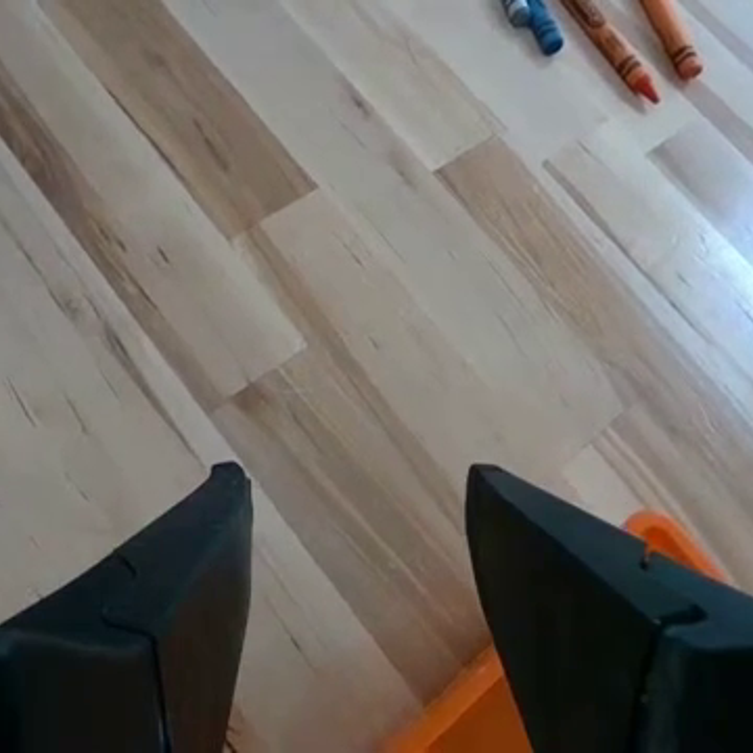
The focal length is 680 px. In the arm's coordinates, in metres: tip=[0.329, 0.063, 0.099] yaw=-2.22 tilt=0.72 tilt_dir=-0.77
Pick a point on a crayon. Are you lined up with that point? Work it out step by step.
Crayon: pixel (615, 51)
Spot straight below the gripper: (303, 557)
Error right in the picture: about 0.142 m
Error up in the picture: about 0.227 m
Picture right, in the arm's axes = (cos(yaw), sin(yaw)) = (cos(-2.22), sin(-2.22)) = (-0.605, -0.797)
Picture up, in the arm's axes = (-sin(yaw), cos(yaw)) = (0.797, -0.605)
Move = error right * picture right + error up * picture up = 0.142 * (-0.605, -0.797) + 0.227 * (0.797, -0.605) = (0.095, -0.251) m
New position = tip + move = (0.329, 0.063) + (0.095, -0.251) = (0.424, -0.188) m
Length of the move = sqrt(0.095^2 + (-0.251)^2) = 0.268 m
Lined up (within 0.02 m)? 0.268 >= 0.02, so no
